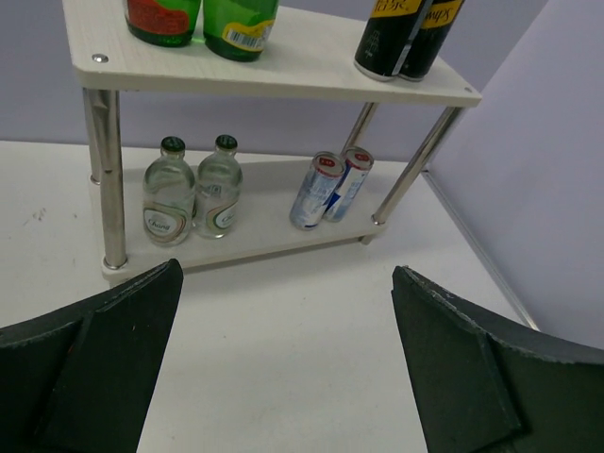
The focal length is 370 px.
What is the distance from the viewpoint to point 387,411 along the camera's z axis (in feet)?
1.784

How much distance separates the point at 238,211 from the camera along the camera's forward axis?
0.615 meters

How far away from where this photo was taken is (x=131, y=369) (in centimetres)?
10.8

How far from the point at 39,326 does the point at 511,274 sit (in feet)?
3.180

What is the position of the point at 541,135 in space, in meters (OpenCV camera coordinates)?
(0.521, -0.202, 0.790)

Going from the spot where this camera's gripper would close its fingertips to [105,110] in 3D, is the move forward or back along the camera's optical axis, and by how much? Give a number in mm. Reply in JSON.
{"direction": "forward", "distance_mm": 167}

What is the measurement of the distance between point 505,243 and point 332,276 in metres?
0.483

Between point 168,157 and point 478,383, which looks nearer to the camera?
point 478,383

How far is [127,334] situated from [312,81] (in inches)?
13.22

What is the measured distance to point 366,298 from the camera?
666 mm

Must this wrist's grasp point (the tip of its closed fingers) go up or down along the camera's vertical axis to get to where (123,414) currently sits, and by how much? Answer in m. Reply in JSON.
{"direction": "down", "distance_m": 0.035}

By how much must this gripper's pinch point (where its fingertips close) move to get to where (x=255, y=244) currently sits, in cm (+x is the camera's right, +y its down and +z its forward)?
(-6.5, 0.7, 43.2)

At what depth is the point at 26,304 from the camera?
0.482 metres

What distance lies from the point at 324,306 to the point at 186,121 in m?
0.440

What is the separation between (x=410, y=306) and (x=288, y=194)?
562 millimetres

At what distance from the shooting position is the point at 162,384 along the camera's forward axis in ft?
1.549

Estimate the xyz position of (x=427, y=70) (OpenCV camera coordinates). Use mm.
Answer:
(163, -204, 471)

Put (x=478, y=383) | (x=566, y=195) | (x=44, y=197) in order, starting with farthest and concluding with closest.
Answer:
(x=566, y=195) → (x=44, y=197) → (x=478, y=383)

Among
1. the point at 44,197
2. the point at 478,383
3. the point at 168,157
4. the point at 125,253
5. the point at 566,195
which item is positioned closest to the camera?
the point at 478,383

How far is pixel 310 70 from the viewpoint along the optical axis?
396mm

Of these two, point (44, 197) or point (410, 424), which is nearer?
point (410, 424)

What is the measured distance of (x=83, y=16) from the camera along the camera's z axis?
1.057 ft

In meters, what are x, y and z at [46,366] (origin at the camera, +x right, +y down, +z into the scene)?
(-0.050, 0.027, 0.072)

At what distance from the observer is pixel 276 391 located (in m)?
0.512

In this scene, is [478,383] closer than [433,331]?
Yes

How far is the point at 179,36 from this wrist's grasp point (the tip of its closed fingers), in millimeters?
283

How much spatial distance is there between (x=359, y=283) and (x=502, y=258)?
43.5cm
